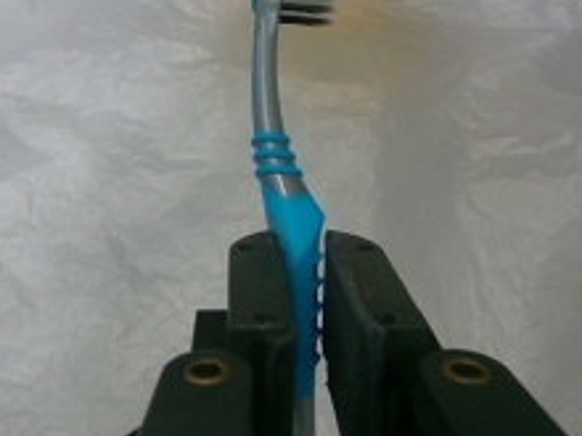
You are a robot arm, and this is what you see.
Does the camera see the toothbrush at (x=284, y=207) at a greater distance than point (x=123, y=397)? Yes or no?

no

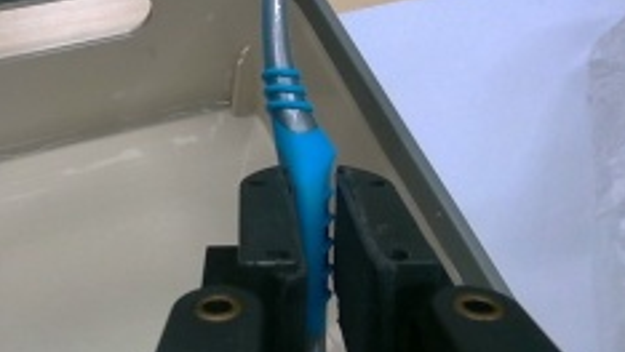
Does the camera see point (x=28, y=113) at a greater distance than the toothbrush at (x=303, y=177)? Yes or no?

yes

